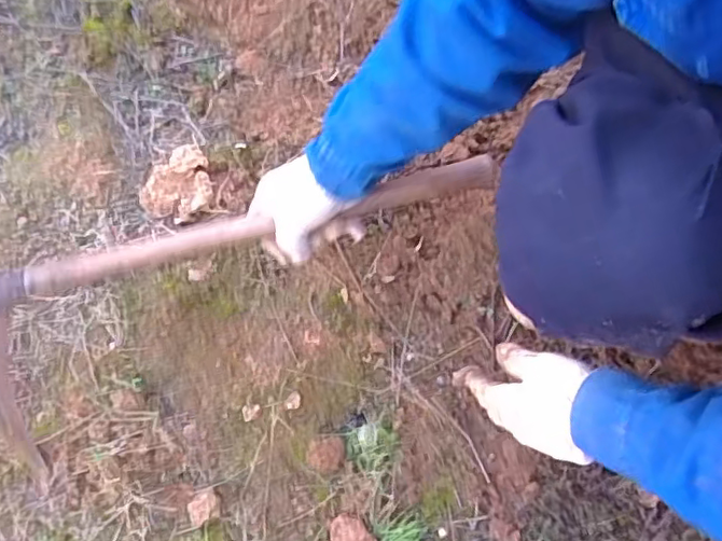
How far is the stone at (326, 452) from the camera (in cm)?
67.7
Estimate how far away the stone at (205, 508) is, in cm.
63.9
